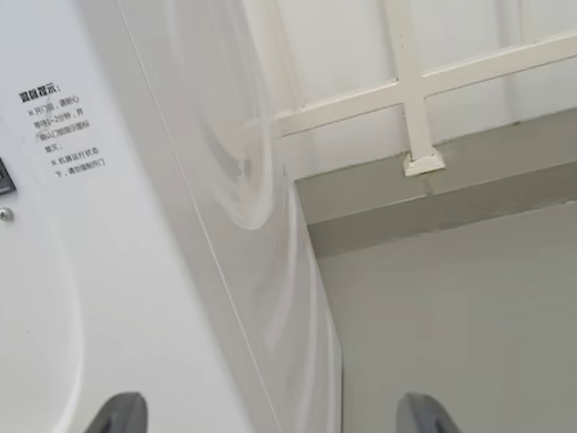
Ranking point (337, 163) and point (492, 398) by depth, the farther comes out as point (337, 163).
When point (359, 248) and point (226, 22) are compared by camera distance, the farther is point (359, 248).
The camera depth at point (424, 226) is 111 centimetres.
The estimated distance from point (492, 398) to point (226, 22) is 48 centimetres.
